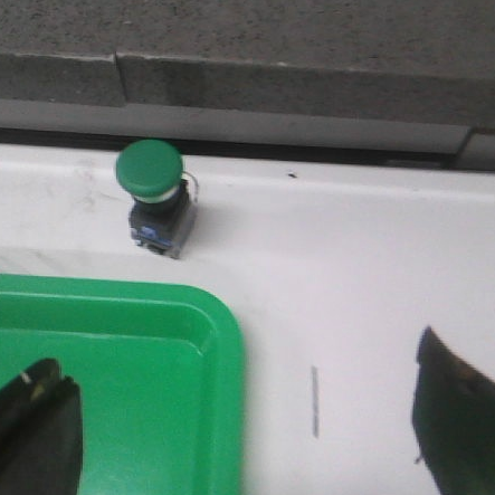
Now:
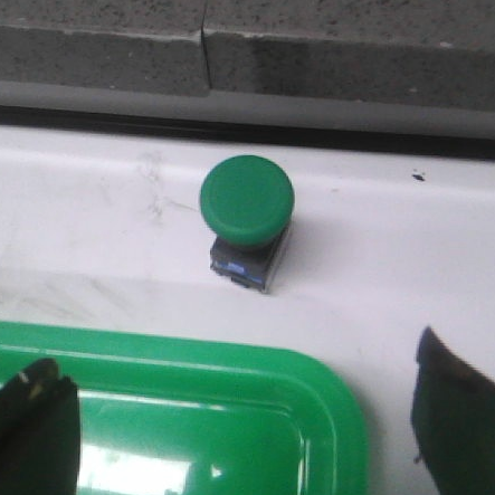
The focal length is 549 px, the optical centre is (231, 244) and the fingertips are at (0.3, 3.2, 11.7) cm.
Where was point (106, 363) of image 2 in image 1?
[48, 301]
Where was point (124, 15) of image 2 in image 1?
[59, 44]
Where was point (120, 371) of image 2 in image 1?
[59, 308]
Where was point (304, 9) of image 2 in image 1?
[187, 41]
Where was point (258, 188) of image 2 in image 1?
[158, 159]
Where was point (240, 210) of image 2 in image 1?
[144, 173]
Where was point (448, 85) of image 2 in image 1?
[291, 95]
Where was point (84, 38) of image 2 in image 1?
[30, 59]
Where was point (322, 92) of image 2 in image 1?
[207, 102]
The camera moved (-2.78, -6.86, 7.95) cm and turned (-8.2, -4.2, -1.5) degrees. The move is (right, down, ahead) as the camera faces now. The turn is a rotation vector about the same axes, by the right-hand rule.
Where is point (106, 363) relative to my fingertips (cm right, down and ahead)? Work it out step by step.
Match in image 1: (48, 301)
Lens distortion: small
With the camera's turn undone = (48, 301) rotated by (8.2, 4.2, 1.5) degrees = (92, 218)
Shift in y = 218 - 363 = -145 px
Pixels from centre = 218 - 244 = -26 px
Depth = (focal length × move down - pixels from centre × move ahead) / shift = (549 × (-6.86) - (-26) × 7.95) / (-145) = (-3766.14 - (-206.7)) / (-145) = -3559.44 / (-145) = 24.5 cm
Right of the camera = (x - centre x) × depth / focal length = (106 - 231) × 24.5 / 549 = -5.6 cm
Down from the camera = (y - centre y) × depth / focal length = (363 - 244) × 24.5 / 549 = 5.3 cm
From the fingertips = (right, down, depth) - fingertips = (-5.6, 5.3, 24.5) - (0.3, 3.2, 11.7) = (-5.9, 2.1, 12.8) cm
Between the fingers? no
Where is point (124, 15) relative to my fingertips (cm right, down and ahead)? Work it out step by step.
Match in image 1: (59, 44)
Lens distortion: small
With the camera's turn undone = (59, 44) rotated by (8.2, 4.2, 1.5) degrees = (99, -50)
Shift in y = -50 - 15 = -65 px
Pixels from centre = -50 - 244 = -294 px
Depth = (focal length × move down - pixels from centre × move ahead) / shift = (549 × (-6.86) - (-294) × 7.95) / (-65) = (-3766.14 - (-2337.3)) / (-65) = -1428.84 / (-65) = 22.0 cm
Right of the camera = (x - centre x) × depth / focal length = (124 - 231) × 22.0 / 549 = -4.3 cm
Down from the camera = (y - centre y) × depth / focal length = (15 - 244) × 22.0 / 549 = -9.2 cm
From the fingertips = (right, down, depth) - fingertips = (-4.3, -9.2, 22.0) - (0.3, 3.2, 11.7) = (-4.6, -12.4, 10.3) cm
Between the fingers? no
